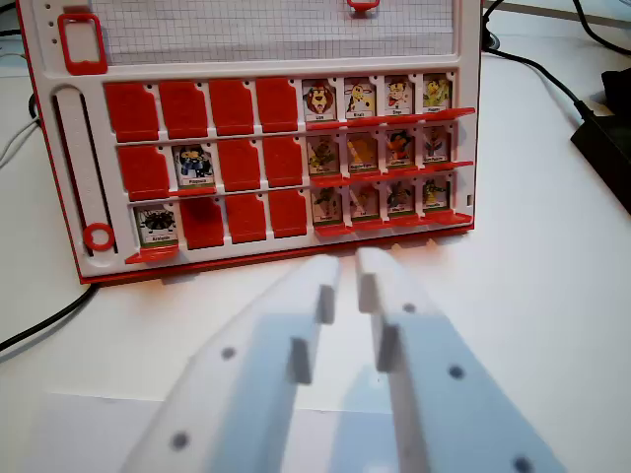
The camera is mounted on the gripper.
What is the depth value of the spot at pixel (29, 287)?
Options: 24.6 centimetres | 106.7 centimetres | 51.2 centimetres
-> 24.6 centimetres
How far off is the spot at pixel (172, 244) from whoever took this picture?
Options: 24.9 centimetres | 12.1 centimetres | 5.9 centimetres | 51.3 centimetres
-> 24.9 centimetres
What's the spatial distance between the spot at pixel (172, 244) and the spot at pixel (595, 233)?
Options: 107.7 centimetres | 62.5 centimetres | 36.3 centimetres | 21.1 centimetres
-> 36.3 centimetres
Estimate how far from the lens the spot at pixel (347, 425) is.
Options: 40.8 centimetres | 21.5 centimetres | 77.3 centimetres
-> 21.5 centimetres
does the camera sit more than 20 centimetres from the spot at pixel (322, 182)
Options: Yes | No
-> Yes
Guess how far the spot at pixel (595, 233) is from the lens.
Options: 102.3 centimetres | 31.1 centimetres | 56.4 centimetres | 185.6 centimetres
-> 31.1 centimetres
